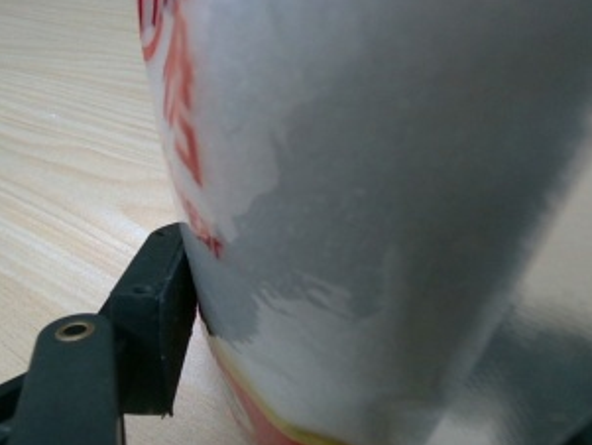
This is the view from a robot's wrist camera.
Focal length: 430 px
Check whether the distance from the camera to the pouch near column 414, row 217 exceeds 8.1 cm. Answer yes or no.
no

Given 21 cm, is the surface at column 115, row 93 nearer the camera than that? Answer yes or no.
no

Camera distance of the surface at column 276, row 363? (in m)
0.069

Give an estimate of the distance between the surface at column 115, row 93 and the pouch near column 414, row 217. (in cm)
27.1

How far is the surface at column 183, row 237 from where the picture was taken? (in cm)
8.0

